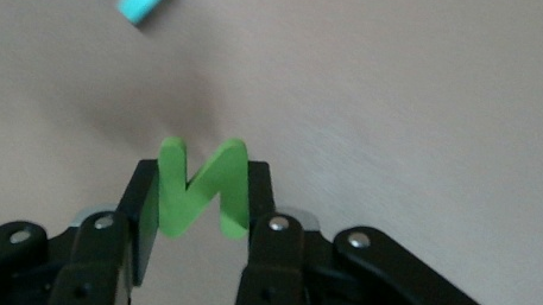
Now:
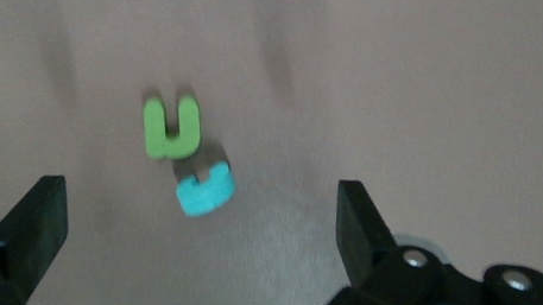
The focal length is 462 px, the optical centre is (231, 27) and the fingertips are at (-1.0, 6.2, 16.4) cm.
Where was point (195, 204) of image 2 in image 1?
[134, 0]
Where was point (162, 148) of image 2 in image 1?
out of view
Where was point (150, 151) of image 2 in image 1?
out of view
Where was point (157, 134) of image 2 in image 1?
out of view
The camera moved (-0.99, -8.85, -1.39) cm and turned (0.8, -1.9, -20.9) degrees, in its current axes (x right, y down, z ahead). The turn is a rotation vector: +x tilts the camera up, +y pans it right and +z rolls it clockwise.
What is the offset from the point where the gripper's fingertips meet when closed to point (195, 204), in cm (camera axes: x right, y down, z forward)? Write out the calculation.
In image 1: (134, 0)
Lens distortion: small
With the camera's turn undone = (134, 0) rotated by (-0.8, 1.9, 20.9) degrees = (164, -23)
Parallax in y = -23 - 204 = -227 px
Pixels from centre = -23 - 27 = -50 px
Depth = (focal length * move down - pixels from centre * move ahead) / parallax = (462 * (-8.85) - (-50) * (-1.39)) / (-227) = (-4088.7 - 69.5) / (-227) = -4158.2 / (-227) = 18.3 cm
Right of the camera = (x - centre x) * depth / focal length = (195 - 231) * 18.3 / 462 = -1.4 cm
Down from the camera = (y - centre y) * depth / focal length = (204 - 27) * 18.3 / 462 = 7.0 cm
Offset = (right, down, depth) - fingertips = (-1.4, 7.0, 18.3) - (-1.0, 6.2, 16.4) = (-0.4, 0.8, 1.9) cm
Would the fingertips close on that exact spot? no
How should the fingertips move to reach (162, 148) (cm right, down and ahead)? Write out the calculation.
In image 1: out of view, so can't triangulate
Depth ≈ 19.3 cm
Right of the camera = (x - centre x) * depth / focal length = (162 - 231) * 19.3 / 462 = -2.9 cm
Down from the camera = (y - centre y) * depth / focal length = (148 - 27) * 19.3 / 462 = 5.1 cm
Offset = (right, down, depth) - fingertips = (-2.9, 5.1, 19.3) - (-1.0, 6.2, 16.4) = (-1.9, -1.1, 2.9) cm
Would the fingertips close on that exact spot? no
